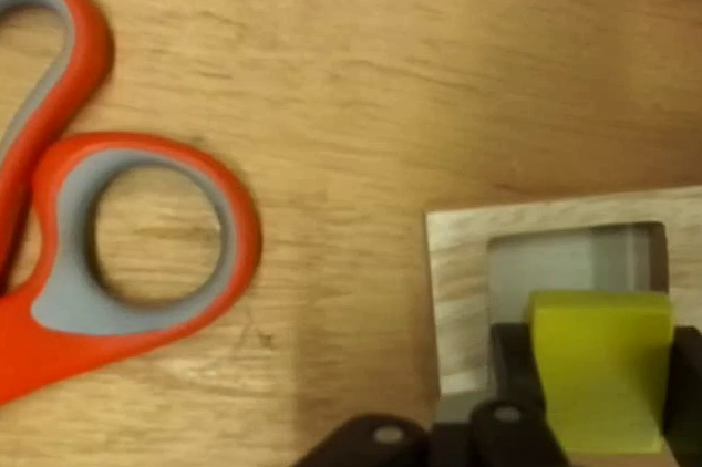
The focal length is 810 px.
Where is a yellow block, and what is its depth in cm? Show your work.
Location: (604, 333)
Edge pixels: (596, 453), (601, 292)
Size in pixels = √((601 - 596)² + (453 - 292)²) = 161 px
Real size ≈ 3.3 cm
Distance = focal length · real size / size in pixels = 810 · 3.3 / 161 = 16.6 cm
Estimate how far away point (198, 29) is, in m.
0.167
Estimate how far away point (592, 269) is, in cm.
18.1
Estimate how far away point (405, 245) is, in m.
0.177
